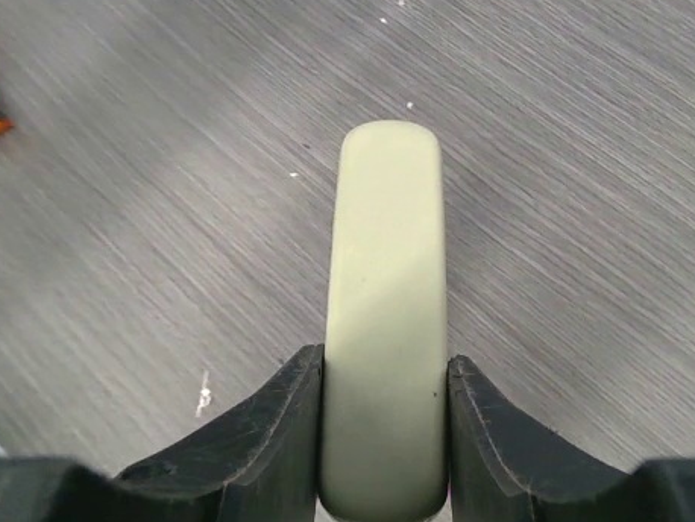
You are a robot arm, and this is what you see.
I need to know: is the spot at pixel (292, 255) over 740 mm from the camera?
no
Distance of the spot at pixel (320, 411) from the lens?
131 mm
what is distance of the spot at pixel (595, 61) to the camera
302 mm
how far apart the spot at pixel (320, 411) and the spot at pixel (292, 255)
189 mm
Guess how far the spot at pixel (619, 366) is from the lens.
261 mm
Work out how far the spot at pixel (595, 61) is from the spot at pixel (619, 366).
157 mm
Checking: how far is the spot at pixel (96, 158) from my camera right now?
363 mm
